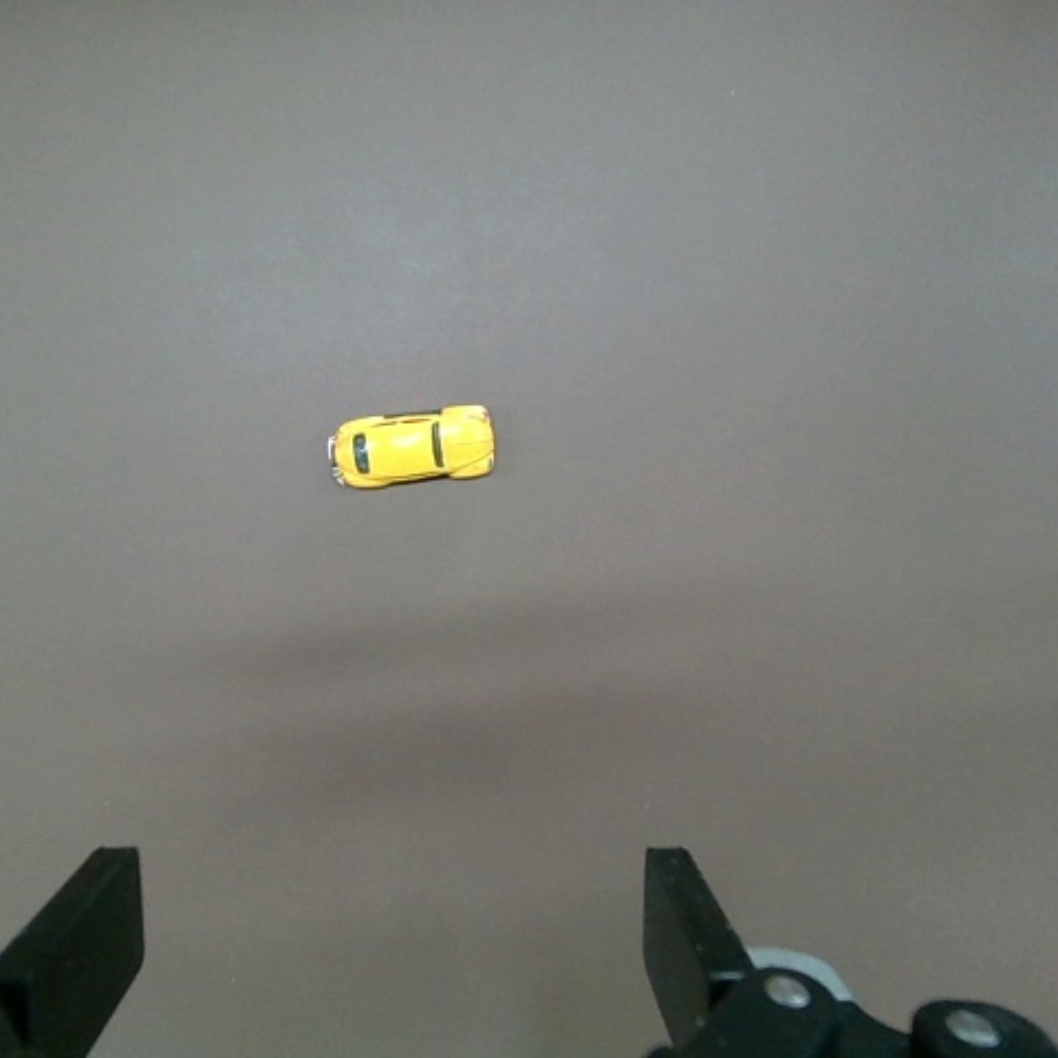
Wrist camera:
[INFO] the yellow beetle car width estimate (m): 0.044
[INFO] depth to the yellow beetle car (m): 0.559
[INFO] the yellow beetle car real-world length (m): 0.108
